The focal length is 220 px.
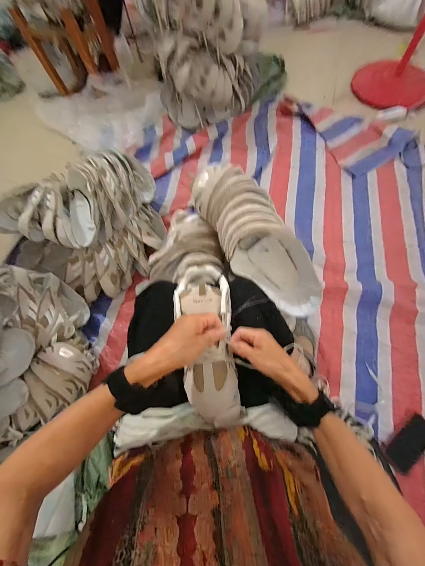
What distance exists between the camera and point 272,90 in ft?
3.67

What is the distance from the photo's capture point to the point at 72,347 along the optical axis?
0.61 meters

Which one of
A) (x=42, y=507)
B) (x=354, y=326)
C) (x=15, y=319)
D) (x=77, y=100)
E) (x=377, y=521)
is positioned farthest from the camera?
(x=77, y=100)

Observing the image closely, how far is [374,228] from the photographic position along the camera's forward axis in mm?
839

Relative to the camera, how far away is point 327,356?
696 millimetres

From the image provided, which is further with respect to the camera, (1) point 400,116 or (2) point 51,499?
(1) point 400,116

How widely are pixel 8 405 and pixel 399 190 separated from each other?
148.0 centimetres

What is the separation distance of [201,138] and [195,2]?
0.40m

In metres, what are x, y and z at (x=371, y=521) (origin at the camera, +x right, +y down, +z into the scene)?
(0.184, 0.277, 0.250)

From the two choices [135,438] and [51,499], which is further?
[51,499]

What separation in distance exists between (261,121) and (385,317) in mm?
1034

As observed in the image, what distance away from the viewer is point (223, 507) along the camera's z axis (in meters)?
0.24

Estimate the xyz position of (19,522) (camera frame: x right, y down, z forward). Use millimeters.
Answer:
(-174, 216, 194)

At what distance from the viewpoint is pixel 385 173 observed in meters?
0.93

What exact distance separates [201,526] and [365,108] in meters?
1.51

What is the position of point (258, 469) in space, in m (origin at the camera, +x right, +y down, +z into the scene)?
(0.059, 0.240, 0.278)

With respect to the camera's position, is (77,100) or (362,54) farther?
(362,54)

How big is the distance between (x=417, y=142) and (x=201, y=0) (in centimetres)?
100.9

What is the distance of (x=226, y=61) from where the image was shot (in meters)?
0.91

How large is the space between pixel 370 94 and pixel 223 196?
1.21 meters

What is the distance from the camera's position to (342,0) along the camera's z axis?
127.3 centimetres

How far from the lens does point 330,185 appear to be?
0.92 metres

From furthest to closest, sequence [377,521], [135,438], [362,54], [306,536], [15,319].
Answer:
[362,54] > [15,319] > [135,438] > [377,521] > [306,536]
